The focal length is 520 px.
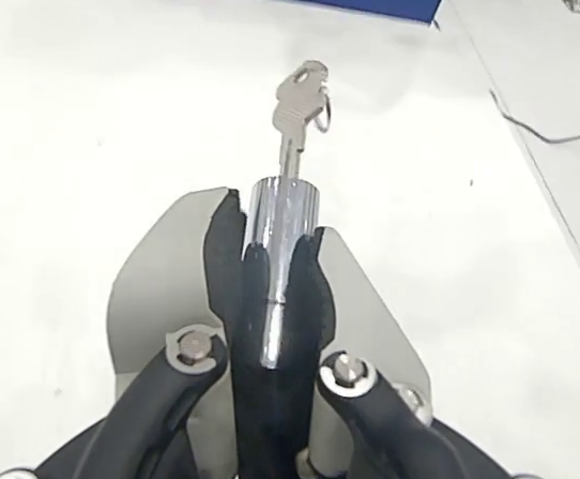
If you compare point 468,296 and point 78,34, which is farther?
point 78,34

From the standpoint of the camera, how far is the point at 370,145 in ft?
1.328

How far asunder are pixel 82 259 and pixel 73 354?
59 millimetres

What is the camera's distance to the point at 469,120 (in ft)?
1.493

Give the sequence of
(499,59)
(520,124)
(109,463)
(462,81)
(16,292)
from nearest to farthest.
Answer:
(109,463) → (16,292) → (462,81) → (520,124) → (499,59)

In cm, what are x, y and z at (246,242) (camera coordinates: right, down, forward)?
(-1.1, 0.1, 12.5)

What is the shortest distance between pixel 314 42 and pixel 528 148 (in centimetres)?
124.7

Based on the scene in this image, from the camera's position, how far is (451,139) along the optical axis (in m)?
0.432

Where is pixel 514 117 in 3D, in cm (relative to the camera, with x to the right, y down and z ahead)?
(70.6, -38.4, 161.8)

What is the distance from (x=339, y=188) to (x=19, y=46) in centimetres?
27.4

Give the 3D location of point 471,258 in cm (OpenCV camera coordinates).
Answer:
(12.4, 1.3, 35.3)

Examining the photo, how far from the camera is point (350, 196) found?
0.366 m

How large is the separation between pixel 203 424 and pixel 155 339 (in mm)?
19

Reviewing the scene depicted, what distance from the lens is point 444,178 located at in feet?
1.309

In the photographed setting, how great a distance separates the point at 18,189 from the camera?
30.8 centimetres

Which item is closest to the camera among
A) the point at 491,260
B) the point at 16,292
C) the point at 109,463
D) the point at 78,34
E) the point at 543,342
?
the point at 109,463

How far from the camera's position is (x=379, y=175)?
1.264 ft

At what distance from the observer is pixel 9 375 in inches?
9.39

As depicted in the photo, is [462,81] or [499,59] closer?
[462,81]

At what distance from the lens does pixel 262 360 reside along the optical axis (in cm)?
10.8

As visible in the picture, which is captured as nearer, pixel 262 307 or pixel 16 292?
pixel 262 307

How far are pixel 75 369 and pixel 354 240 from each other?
186mm

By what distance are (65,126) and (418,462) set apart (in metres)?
0.343
